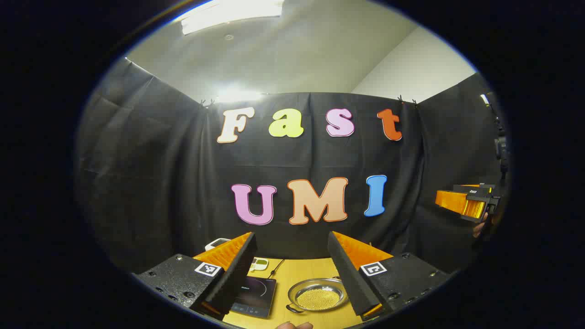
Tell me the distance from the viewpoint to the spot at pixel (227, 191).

85.5 cm

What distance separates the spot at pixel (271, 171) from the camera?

83.0 cm

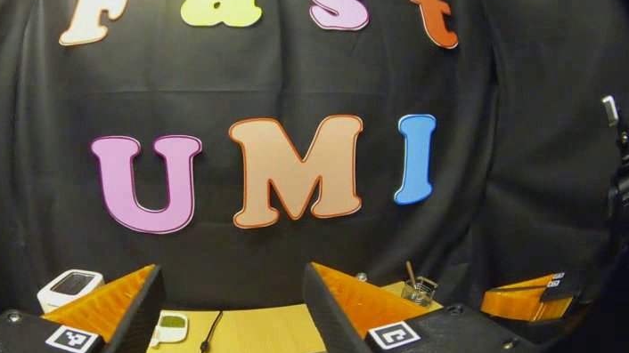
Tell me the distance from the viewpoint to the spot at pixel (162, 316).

62.9 cm

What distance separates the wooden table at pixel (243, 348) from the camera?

57.0 cm

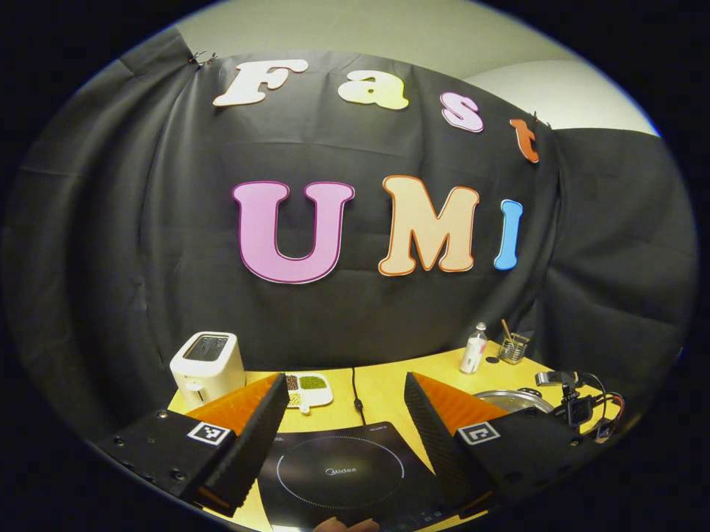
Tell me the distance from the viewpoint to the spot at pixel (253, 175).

51.0 cm

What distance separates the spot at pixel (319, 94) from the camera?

50.1 cm

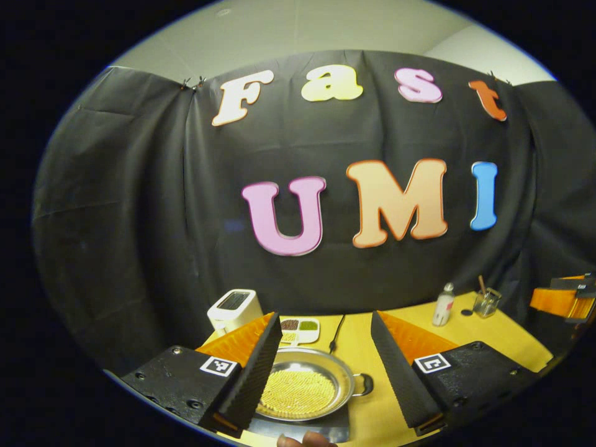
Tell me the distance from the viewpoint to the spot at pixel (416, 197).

54.0 cm

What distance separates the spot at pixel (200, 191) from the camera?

73.1 cm

